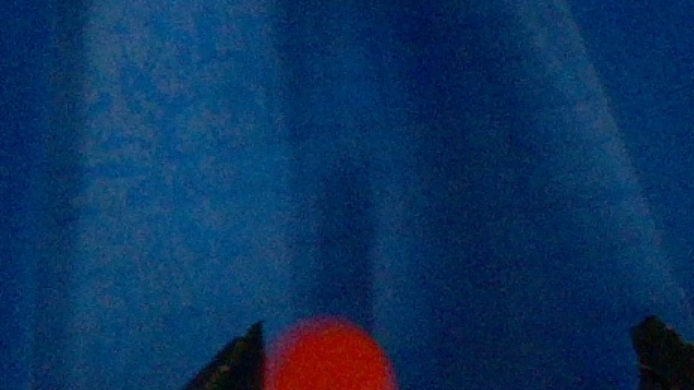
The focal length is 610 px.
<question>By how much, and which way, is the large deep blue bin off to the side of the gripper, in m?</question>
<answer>right: 0.051</answer>
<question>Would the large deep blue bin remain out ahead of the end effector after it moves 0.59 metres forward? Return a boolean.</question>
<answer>False</answer>
